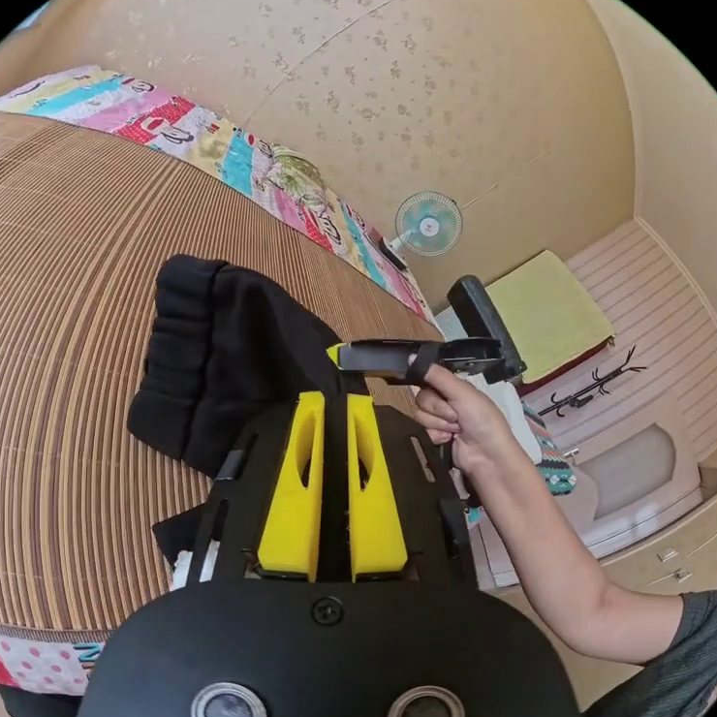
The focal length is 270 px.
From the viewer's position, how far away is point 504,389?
0.754 meters

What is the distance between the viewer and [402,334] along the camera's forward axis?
2.961 feet

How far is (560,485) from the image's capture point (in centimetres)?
64.9

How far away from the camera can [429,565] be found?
0.178 feet

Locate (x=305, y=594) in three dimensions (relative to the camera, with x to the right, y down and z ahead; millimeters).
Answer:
(-10, 48, 42)

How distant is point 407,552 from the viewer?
2.26 inches

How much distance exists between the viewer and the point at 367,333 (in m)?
0.704

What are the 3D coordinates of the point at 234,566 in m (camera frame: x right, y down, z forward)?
(-0.030, 0.049, 0.049)

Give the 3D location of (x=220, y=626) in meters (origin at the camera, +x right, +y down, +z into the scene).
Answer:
(-0.027, 0.052, 0.032)

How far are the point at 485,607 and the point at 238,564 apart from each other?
5.9cm

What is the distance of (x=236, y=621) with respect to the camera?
0.034 metres

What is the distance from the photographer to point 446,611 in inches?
1.54

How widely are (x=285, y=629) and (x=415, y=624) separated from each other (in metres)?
0.026

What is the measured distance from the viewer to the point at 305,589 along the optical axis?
43 millimetres
